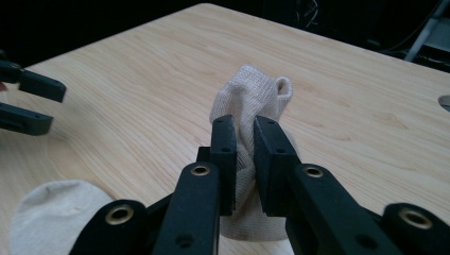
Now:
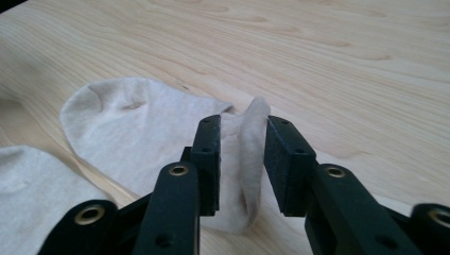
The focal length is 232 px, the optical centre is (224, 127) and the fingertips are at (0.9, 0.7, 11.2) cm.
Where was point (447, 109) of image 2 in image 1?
[384, 183]
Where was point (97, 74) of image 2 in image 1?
[130, 125]
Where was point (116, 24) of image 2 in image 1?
[146, 84]
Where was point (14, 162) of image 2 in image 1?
[68, 191]
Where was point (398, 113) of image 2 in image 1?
[352, 182]
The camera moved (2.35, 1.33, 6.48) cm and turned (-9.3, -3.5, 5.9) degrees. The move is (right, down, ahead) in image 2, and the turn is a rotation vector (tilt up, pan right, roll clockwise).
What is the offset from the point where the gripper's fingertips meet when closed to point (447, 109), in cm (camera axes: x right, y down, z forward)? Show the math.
In image 1: (384, 183)
Lens distortion: small
With the camera's turn undone = (384, 183) rotated by (9.3, 3.5, -5.9) degrees = (405, 128)
Disparity in x = 405 - 447 = -42 px
Pixels from centre = 405 - 224 = 181 px
Depth = (focal length × move right - pixels from centre × move ahead) / disparity = (232 × 2.35 - 181 × 6.48) / (-42) = (545.2 - 1172.88) / (-42) = -627.68 / (-42) = 14.9 cm
Right of the camera ≈ 14.5 cm
Down from the camera ≈ -1.1 cm
Offset = (right, down, depth) - fingertips = (14.5, -1.1, 14.9) - (0.9, 0.7, 11.2) = (13.6, -1.8, 3.7) cm
Between the fingers? no
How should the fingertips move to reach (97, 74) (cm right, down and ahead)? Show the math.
In image 1: (130, 125)
Lens distortion: small
With the camera's turn undone = (130, 125) rotated by (9.3, 3.5, -5.9) degrees = (144, 96)
Disparity in x = 144 - 97 = 47 px
Pixels from centre = 144 - 224 = -80 px
Depth = (focal length × move right - pixels from centre × move ahead) / disparity = (232 × 2.35 - (-80) × 6.48) / 47 = (545.2 - (-518.4)) / 47 = 1063.6 / 47 = 22.6 cm
Right of the camera ≈ -12.6 cm
Down from the camera ≈ -5.2 cm
Offset = (right, down, depth) - fingertips = (-12.6, -5.2, 22.6) - (0.9, 0.7, 11.2) = (-13.5, -5.9, 11.4) cm
Between the fingers? no
